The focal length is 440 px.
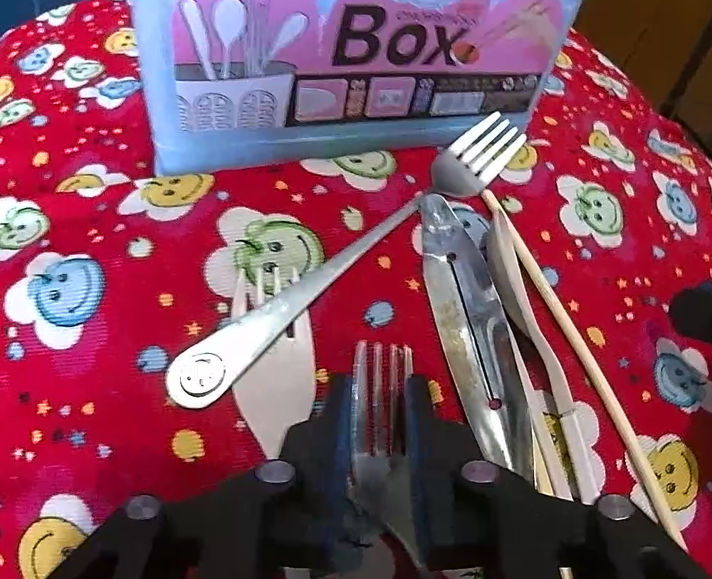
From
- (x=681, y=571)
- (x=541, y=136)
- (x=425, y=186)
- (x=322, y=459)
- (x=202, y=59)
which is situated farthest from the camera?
(x=541, y=136)

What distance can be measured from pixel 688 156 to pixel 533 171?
164 millimetres

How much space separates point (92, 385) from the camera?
11.5 centimetres

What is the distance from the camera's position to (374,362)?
131 millimetres

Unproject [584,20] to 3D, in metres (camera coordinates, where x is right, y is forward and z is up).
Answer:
(0.648, 0.962, 0.772)

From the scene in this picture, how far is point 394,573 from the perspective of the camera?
0.318 ft

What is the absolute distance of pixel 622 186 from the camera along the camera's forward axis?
19.0 centimetres

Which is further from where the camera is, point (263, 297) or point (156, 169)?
point (156, 169)

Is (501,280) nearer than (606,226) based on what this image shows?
Yes

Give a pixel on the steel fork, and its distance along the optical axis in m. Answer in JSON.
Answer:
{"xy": [385, 392], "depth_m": 0.124}

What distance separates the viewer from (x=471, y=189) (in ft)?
0.587

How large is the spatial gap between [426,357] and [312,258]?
1.93 inches

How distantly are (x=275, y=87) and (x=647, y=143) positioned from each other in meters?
0.267

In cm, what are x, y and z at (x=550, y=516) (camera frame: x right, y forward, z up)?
(3.4, 6.5, -4.1)

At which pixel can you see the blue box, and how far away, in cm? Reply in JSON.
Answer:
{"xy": [349, 21], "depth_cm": 12.8}

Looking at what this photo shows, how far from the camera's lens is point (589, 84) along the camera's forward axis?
289 mm

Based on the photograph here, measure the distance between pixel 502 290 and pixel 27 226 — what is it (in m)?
0.189

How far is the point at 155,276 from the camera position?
131 mm

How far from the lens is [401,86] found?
15.9 cm
